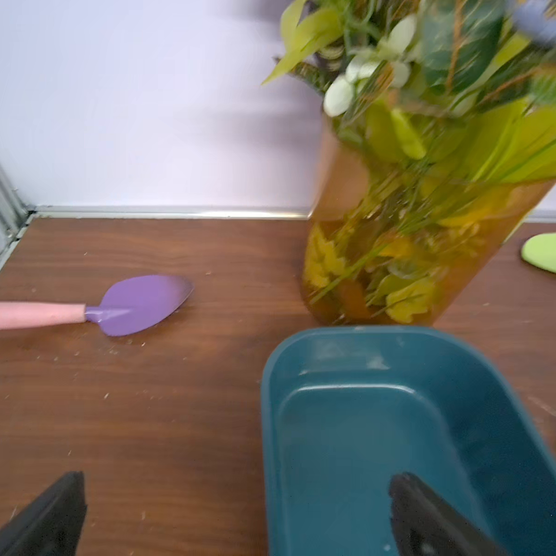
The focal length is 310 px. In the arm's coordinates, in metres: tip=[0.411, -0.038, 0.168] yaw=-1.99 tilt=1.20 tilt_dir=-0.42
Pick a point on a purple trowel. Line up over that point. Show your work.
Purple trowel: at (143, 303)
Spot straight below the gripper: (231, 546)
Offset right in the image: about -0.093 m
Offset up in the image: about 0.193 m
Image right, in the arm's axes = (cos(yaw), sin(yaw)) = (cos(-1.99), sin(-1.99)) = (-0.407, -0.913)
Image up, in the arm's axes = (-sin(yaw), cos(yaw)) = (0.913, -0.407)
Move = offset right * image right + offset up * image up = -0.093 * (-0.407, -0.913) + 0.193 * (0.913, -0.407) = (0.214, 0.006) m
New position = tip + move = (0.411, -0.038) + (0.214, 0.006) = (0.625, -0.032) m
Distance to move = sqrt(0.214^2 + 0.006^2) = 0.214 m
Lined up already (within 0.02 m)? 0.214 >= 0.02, so no
